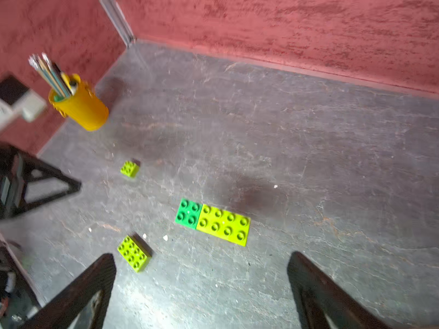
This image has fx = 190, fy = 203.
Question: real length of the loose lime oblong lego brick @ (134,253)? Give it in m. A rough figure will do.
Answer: I'd guess 0.07 m.

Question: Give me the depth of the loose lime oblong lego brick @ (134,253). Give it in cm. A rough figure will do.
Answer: 36 cm.

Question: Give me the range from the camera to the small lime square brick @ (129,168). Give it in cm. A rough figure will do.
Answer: Around 45 cm.

